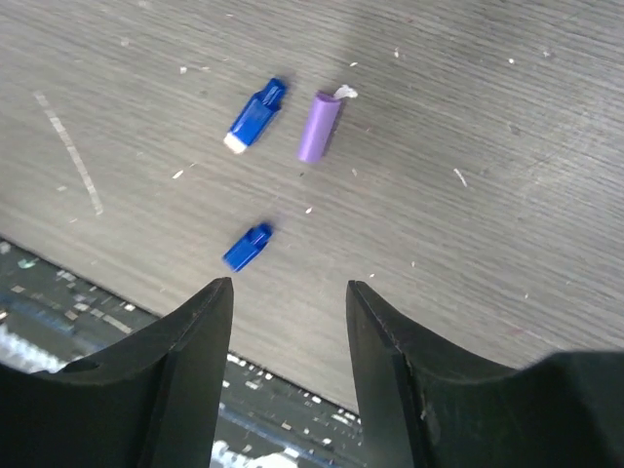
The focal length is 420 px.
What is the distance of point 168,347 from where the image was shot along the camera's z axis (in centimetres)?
8.3

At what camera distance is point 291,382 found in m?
0.289

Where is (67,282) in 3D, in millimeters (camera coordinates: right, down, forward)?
(-185, 36, 309)

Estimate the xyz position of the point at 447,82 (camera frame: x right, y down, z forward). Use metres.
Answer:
(0.056, -0.063, 0.178)

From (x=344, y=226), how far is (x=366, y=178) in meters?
0.029

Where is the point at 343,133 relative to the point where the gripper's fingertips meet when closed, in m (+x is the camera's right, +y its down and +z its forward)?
(0.024, -0.067, 0.051)

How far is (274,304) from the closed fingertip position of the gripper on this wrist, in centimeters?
11.5

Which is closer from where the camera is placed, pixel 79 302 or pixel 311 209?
pixel 311 209

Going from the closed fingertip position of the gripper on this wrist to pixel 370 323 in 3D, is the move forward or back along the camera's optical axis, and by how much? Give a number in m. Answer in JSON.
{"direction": "back", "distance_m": 0.048}

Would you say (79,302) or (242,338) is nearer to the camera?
(242,338)

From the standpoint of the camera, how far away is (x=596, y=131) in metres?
0.171

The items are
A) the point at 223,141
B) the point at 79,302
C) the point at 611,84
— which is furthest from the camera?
the point at 79,302

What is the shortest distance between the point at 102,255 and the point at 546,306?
0.892ft

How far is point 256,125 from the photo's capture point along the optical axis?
0.198m

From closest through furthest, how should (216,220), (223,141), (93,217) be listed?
(223,141), (216,220), (93,217)

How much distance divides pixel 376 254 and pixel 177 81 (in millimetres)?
136

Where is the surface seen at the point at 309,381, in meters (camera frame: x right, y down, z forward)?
(-0.002, 0.099, 0.283)

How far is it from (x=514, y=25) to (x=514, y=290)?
120mm

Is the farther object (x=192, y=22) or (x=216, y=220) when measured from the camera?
(x=216, y=220)

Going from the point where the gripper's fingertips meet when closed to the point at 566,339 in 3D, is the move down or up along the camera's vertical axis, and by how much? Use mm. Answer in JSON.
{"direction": "down", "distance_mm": 34}

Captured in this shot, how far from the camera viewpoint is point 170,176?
239 mm

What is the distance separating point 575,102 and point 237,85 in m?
0.145

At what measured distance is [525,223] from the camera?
0.195 meters

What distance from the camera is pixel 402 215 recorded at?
0.211m

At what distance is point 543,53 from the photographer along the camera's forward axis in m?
0.164

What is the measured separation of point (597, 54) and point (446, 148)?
6.2 centimetres

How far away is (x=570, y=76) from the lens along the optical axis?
0.165m
